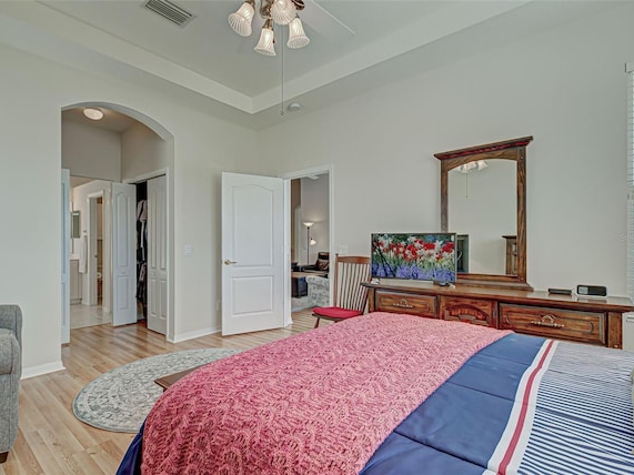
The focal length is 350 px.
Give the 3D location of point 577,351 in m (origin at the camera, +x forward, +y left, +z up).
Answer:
(1.48, -1.08, -0.47)

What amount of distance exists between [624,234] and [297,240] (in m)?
6.98

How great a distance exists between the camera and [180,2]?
2606 millimetres

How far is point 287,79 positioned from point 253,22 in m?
1.00

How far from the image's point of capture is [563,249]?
107 inches

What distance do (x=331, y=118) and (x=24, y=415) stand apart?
12.7 feet

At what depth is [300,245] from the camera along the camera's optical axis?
8935mm

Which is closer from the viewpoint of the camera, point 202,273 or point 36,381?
point 36,381

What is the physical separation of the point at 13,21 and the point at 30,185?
1.25m

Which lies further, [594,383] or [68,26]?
[68,26]

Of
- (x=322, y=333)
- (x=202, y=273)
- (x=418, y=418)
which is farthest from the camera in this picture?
(x=202, y=273)

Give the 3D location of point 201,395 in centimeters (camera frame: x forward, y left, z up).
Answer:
(101, 34, -47)

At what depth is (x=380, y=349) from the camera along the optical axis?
1.37 meters

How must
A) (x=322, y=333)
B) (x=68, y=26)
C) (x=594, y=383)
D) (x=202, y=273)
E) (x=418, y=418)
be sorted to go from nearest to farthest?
(x=418, y=418) < (x=594, y=383) < (x=322, y=333) < (x=68, y=26) < (x=202, y=273)

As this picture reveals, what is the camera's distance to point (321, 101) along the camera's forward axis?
404 centimetres

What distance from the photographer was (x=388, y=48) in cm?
314

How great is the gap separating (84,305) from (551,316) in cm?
697

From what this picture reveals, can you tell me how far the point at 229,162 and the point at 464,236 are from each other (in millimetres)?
3067

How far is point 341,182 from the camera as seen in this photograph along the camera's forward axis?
406 cm

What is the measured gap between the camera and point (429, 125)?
3390 millimetres

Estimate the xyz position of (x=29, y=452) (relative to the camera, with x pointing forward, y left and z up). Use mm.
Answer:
(1862, 1597, -1192)

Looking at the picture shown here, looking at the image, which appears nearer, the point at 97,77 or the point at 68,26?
the point at 68,26

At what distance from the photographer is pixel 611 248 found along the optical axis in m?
2.53
